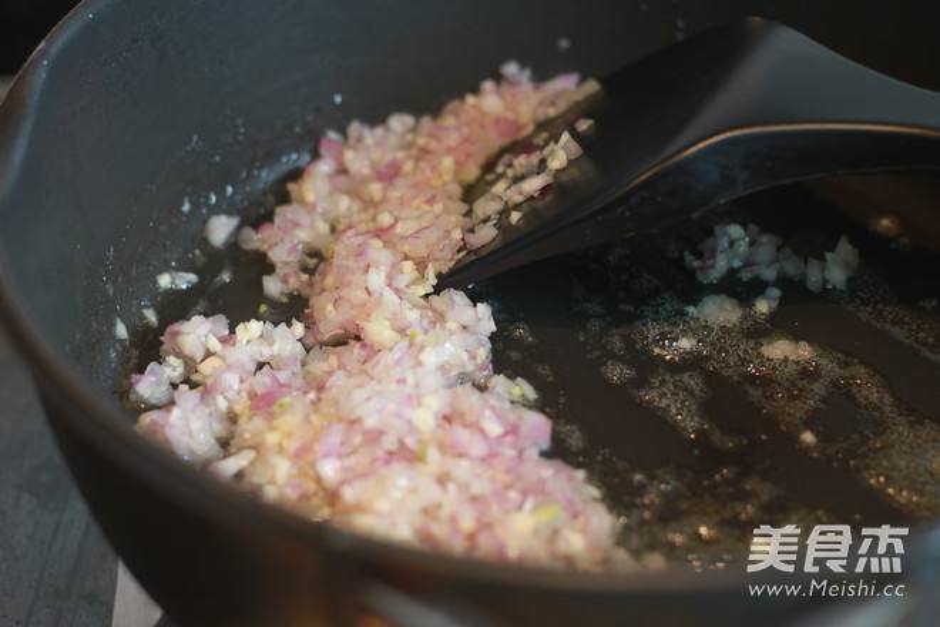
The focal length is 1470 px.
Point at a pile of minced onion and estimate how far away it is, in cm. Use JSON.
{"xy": [383, 354], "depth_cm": 35.9}
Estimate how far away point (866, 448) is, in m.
0.359
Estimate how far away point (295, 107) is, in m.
0.449
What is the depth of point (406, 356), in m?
0.361
